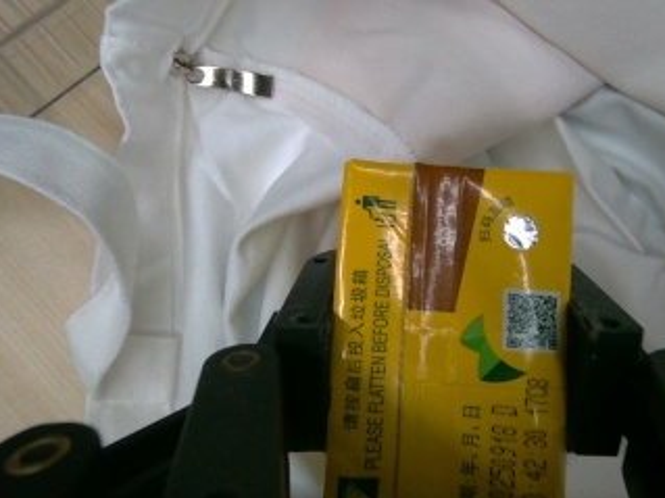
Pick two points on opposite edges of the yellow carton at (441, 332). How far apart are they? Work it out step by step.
True size ≈ 3.9 cm
Edges: (336, 328), (563, 337)
Apparent size = sqrt((563 - 336)^2 + (337 - 328)^2) = 227 px
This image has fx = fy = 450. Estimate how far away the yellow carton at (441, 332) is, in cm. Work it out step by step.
Depth = focal length * true size / apparent size = 450 * 3.9 / 227 = 7.7 cm
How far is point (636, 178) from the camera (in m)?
0.18
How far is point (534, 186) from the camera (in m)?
0.08
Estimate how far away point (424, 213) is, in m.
0.08
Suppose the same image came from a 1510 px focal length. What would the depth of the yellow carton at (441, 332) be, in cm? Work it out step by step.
Depth = focal length * true size / apparent size = 1510 * 3.9 / 227 = 25.9 cm
